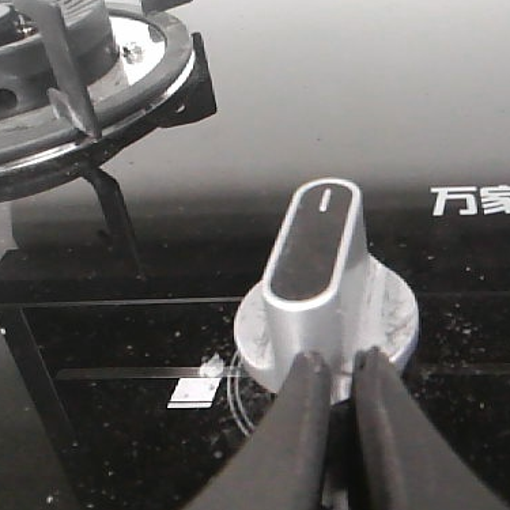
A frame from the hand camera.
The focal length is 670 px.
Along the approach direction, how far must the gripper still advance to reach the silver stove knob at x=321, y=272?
About 1.1 inches along the axis.

